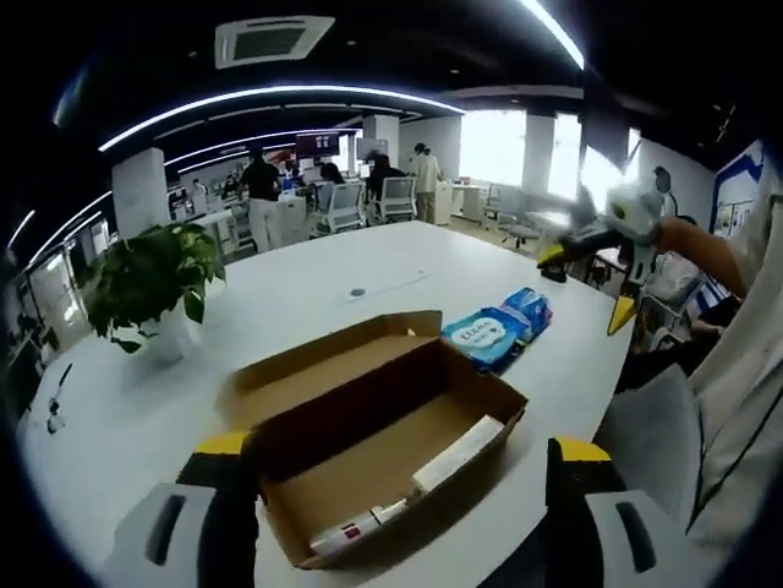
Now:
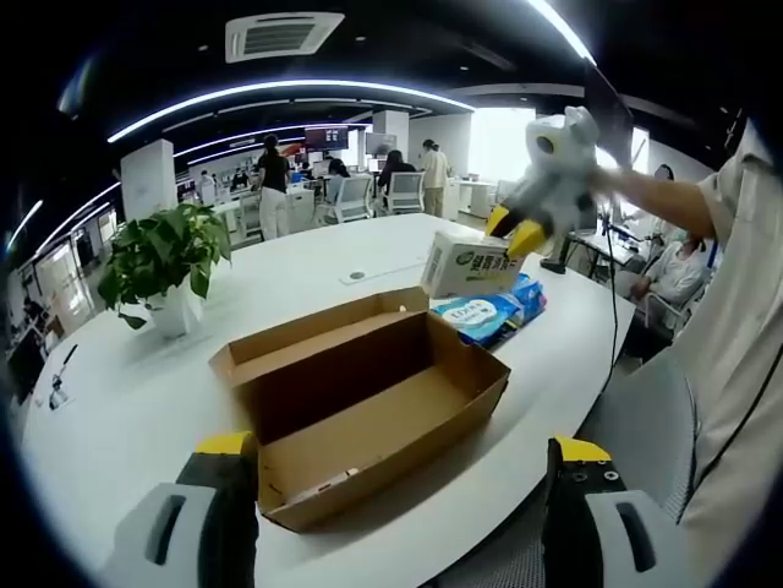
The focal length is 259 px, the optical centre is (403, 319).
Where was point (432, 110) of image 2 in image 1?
[422, 114]
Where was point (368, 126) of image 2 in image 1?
[359, 131]
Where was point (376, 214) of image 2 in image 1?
[369, 221]
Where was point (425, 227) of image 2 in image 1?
[424, 237]
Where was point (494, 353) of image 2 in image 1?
[508, 378]
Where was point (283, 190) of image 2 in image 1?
[273, 199]
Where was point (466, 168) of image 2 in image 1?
[458, 171]
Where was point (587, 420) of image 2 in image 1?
[597, 436]
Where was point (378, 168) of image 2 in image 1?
[369, 173]
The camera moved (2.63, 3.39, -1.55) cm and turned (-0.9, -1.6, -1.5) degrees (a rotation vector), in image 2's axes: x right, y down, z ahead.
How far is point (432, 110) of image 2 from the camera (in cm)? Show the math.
Match in image 1: (422, 114)
Lens distortion: too large to triangulate
Depth by eye ≈ 451.1 cm
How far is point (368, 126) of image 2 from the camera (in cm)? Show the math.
Match in image 1: (359, 131)
Lens distortion: too large to triangulate
Depth by eye ≈ 504.2 cm
